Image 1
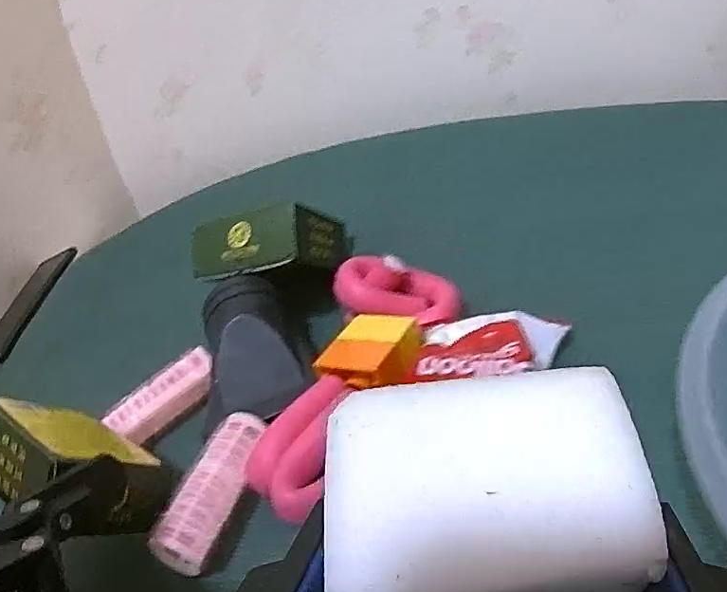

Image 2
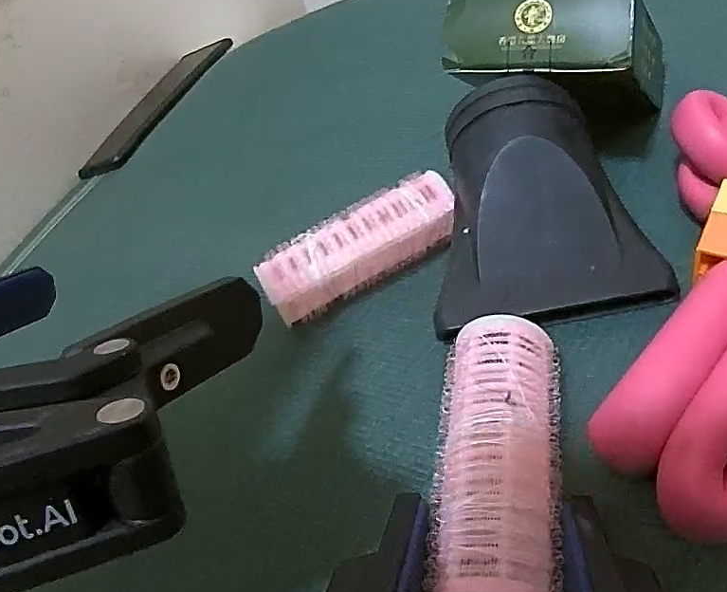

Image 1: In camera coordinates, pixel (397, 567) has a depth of 3.4 inches.
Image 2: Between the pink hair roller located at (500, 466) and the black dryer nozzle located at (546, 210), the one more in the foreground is the pink hair roller.
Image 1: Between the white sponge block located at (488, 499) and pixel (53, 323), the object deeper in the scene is pixel (53, 323).
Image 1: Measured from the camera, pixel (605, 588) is 3.2 inches away.
